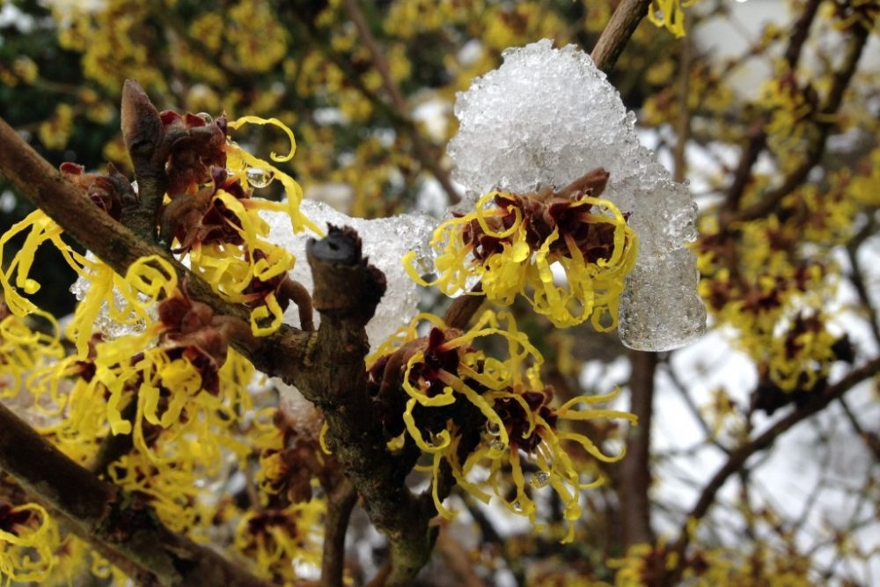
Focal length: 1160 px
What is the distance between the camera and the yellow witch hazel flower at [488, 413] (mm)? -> 157 mm
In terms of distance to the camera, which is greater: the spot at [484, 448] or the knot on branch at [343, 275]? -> the spot at [484, 448]
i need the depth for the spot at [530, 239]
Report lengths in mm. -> 155 mm
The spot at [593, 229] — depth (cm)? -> 15.5 cm
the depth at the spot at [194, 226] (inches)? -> 6.0 in
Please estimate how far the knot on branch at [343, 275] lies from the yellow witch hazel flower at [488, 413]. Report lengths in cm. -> 3.1 cm
